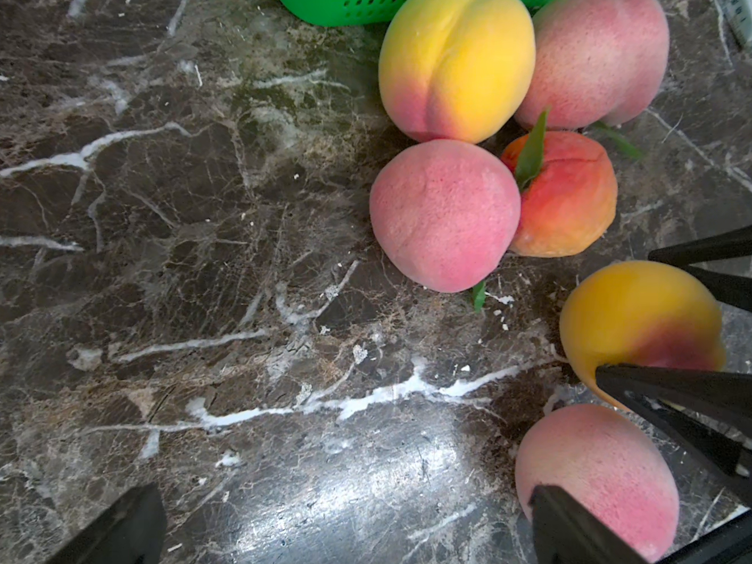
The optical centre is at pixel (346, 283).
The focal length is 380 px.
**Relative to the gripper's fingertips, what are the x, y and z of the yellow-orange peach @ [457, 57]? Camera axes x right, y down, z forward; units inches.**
(2.2, -6.1, 3.6)

